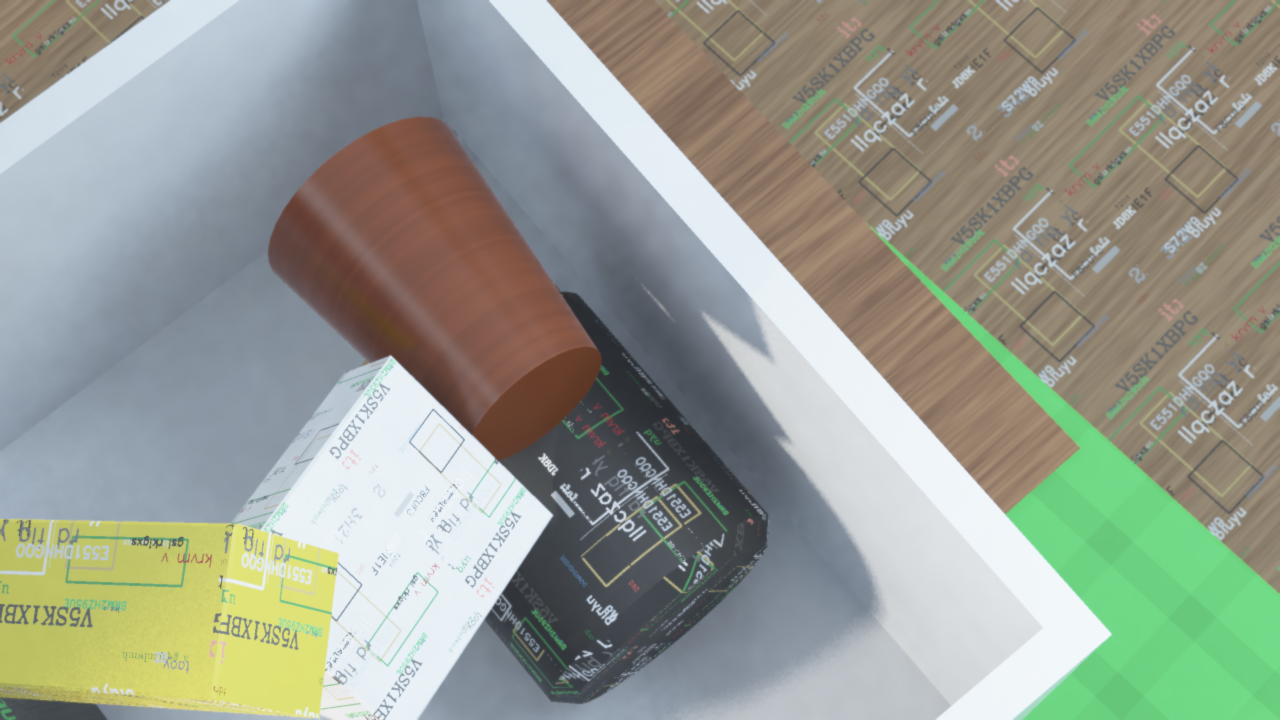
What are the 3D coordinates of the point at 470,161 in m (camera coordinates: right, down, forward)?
(-0.050, -0.058, 0.683)

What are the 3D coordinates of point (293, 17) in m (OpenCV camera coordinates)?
(-0.102, -0.101, 0.684)

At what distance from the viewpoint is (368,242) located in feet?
2.149

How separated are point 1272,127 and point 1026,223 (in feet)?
0.664

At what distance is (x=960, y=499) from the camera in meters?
0.610

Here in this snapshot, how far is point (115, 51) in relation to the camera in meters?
0.649

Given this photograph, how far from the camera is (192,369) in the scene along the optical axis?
796 millimetres

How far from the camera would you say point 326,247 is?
0.660 m

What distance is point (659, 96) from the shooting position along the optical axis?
827 millimetres

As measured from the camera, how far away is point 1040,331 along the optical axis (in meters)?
1.696

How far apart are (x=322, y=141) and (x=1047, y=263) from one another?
1027 millimetres

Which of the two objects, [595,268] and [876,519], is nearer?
[876,519]

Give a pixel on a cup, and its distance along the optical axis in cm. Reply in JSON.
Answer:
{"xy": [436, 282], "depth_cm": 65.0}

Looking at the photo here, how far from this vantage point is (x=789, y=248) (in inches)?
31.90

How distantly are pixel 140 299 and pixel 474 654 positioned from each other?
6.34 inches

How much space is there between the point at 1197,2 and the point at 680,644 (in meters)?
1.144

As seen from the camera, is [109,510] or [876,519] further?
[109,510]

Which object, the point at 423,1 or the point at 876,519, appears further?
the point at 423,1
